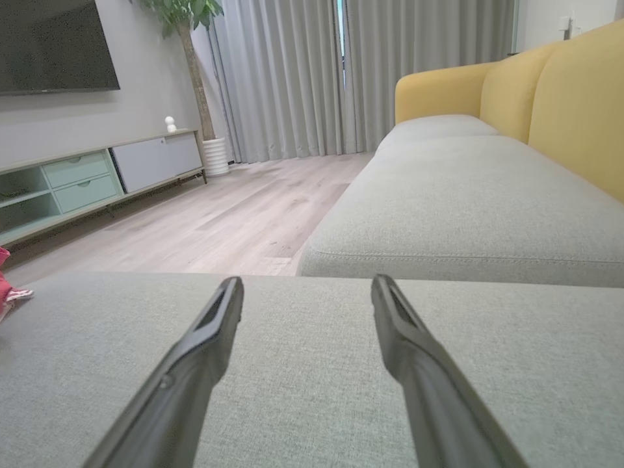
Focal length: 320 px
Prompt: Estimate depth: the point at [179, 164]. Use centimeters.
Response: 269.2 cm, roughly.

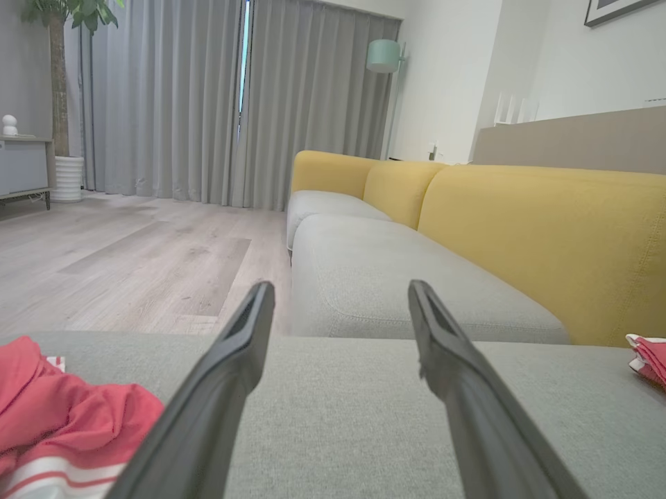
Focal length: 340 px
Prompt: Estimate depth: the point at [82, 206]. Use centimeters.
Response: 265.8 cm, roughly.

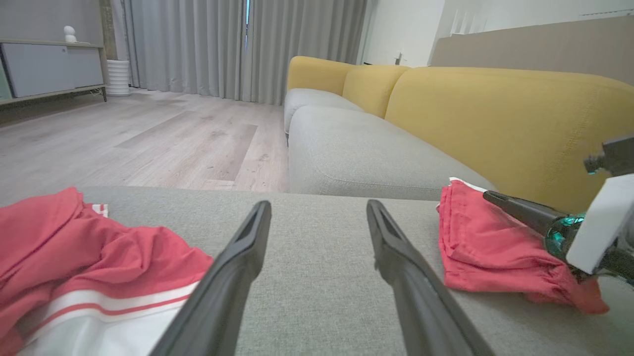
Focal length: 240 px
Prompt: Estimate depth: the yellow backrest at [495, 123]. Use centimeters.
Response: 77.5 cm, roughly.

